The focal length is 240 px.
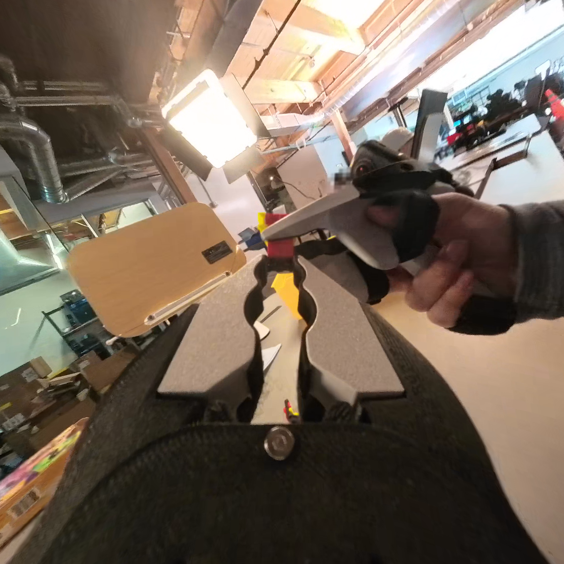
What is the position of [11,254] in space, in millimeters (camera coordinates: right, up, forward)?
(-4588, 472, 4019)

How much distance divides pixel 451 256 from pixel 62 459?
23.57 inches

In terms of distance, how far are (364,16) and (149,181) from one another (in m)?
4.87

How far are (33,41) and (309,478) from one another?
339.8 centimetres

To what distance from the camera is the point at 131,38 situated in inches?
86.68

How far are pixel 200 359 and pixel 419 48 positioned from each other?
22.108 feet

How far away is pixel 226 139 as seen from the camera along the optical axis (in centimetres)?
87.4

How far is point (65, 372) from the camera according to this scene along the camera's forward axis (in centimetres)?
341.8

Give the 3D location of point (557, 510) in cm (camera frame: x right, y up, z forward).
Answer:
(14.6, -12.2, 12.6)

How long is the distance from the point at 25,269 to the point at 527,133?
7132mm

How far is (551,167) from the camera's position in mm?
608

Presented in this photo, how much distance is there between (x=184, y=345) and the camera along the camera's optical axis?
0.08 metres

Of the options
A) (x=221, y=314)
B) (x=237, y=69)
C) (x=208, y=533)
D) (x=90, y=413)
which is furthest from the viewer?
(x=237, y=69)

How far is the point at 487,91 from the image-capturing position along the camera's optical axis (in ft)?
14.15

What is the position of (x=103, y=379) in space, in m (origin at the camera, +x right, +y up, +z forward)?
(-1.735, -0.948, 2.296)

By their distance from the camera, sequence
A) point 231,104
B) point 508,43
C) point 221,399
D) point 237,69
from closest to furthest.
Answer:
point 221,399, point 231,104, point 237,69, point 508,43

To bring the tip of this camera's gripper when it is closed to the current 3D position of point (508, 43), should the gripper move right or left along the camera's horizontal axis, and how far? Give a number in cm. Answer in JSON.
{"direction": "right", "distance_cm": 395.4}

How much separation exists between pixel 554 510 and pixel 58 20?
3.41m

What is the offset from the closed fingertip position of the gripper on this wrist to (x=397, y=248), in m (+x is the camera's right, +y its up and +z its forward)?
(0.070, 0.005, -0.008)

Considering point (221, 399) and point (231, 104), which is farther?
point (231, 104)

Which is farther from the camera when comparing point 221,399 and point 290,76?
point 290,76

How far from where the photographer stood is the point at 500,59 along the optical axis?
13.922 ft

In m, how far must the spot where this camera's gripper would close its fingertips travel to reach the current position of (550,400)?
0.22

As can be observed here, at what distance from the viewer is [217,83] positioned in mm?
704

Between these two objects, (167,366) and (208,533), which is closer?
(208,533)

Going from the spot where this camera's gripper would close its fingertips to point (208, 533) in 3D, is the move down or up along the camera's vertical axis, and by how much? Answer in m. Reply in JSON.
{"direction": "down", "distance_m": 0.057}

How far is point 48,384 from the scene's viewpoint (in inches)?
83.67
